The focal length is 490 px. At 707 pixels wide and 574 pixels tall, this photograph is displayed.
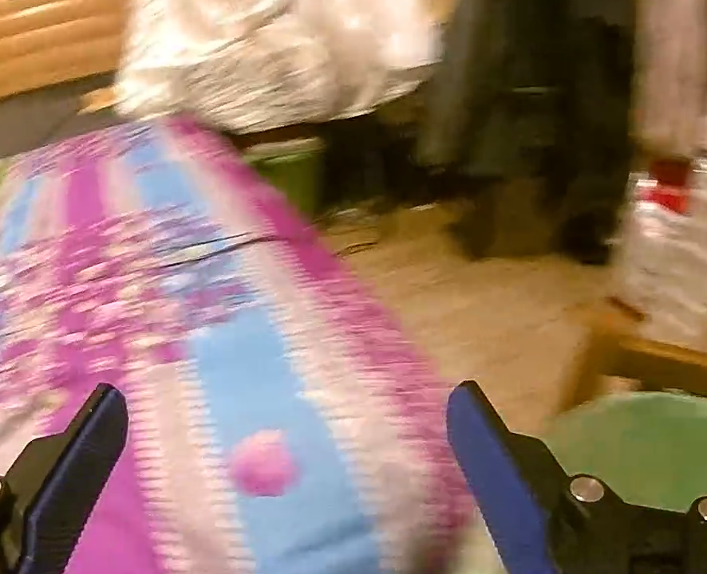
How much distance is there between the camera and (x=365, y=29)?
1.34m

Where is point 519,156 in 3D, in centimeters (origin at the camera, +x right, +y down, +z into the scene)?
(43.2, -32.3, 117.4)

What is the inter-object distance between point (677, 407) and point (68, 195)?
767 mm

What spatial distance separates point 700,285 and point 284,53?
1.18 meters

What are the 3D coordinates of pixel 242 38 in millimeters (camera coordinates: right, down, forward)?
(-298, -703, 1237)

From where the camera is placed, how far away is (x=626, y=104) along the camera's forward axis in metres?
1.02

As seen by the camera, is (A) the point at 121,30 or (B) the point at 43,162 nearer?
(B) the point at 43,162

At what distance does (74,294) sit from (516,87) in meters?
1.04

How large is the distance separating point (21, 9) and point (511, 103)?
1.76 metres

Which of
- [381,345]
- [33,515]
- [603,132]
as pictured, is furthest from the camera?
[603,132]

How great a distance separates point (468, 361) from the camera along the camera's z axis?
1120 millimetres

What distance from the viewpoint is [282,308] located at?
0.39m

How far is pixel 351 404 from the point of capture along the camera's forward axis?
309mm

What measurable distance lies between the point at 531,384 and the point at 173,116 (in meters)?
1.02

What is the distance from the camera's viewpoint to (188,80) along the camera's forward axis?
1.16m

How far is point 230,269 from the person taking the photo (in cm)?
44.0

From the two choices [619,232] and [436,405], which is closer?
[436,405]

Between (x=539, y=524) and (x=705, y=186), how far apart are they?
3.230 ft

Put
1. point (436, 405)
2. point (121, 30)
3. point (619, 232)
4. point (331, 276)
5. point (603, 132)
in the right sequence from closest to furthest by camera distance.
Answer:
point (436, 405), point (331, 276), point (603, 132), point (619, 232), point (121, 30)

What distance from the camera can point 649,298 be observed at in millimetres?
1173

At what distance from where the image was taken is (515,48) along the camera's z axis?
1.01 m

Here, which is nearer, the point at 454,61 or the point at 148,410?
the point at 148,410

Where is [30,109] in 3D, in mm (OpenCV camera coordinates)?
(-992, -550, 1213)
